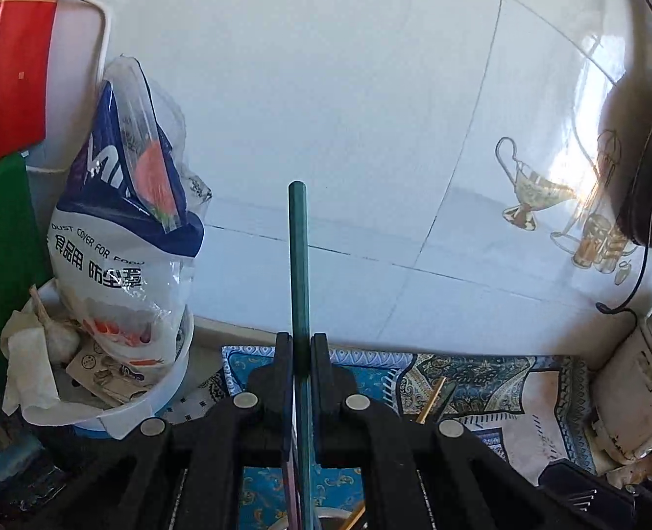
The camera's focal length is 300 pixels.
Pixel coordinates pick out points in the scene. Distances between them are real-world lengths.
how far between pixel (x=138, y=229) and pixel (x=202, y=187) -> The real-world distance between pixel (x=138, y=229) and pixel (x=202, y=187) is approximately 2.2 inches.
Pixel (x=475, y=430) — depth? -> In camera coordinates, pixel (x=475, y=430) has a depth of 13.0 inches.
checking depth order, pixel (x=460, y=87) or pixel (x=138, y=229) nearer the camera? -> For pixel (x=460, y=87) versus pixel (x=138, y=229), closer to the camera is pixel (x=138, y=229).
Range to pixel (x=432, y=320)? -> The distance from the camera to pixel (x=432, y=320) is 13.3 inches.
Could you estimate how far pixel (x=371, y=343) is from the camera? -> The distance from the camera to pixel (x=371, y=343) comes out to 14.0 inches.
